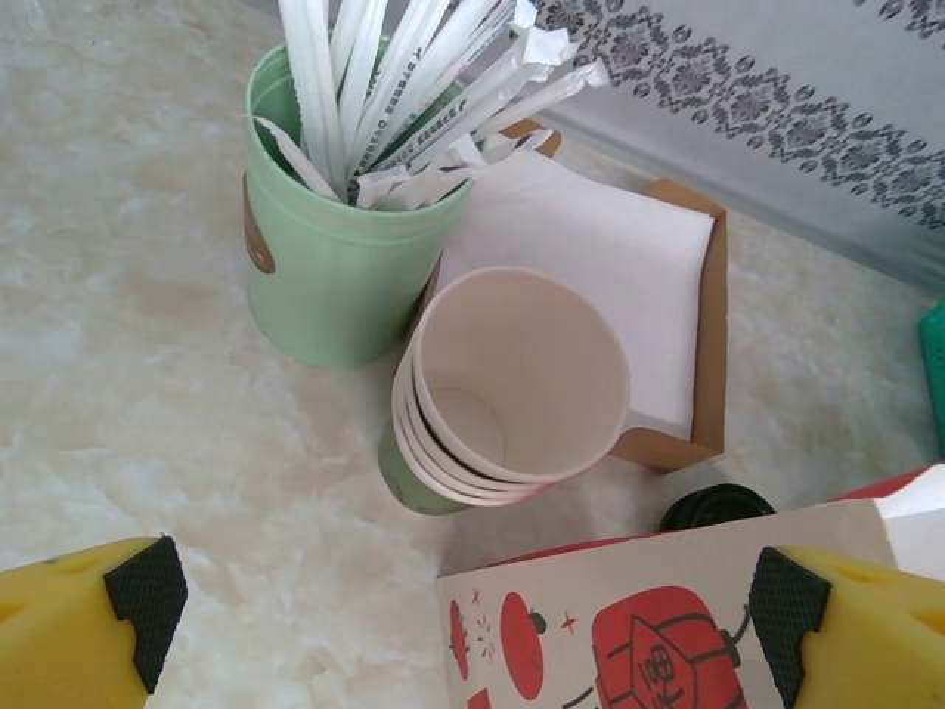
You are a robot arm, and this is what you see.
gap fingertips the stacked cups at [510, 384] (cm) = 21
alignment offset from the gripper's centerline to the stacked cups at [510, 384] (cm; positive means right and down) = [2, 7]
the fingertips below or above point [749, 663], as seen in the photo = above
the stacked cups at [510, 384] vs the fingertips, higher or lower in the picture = higher
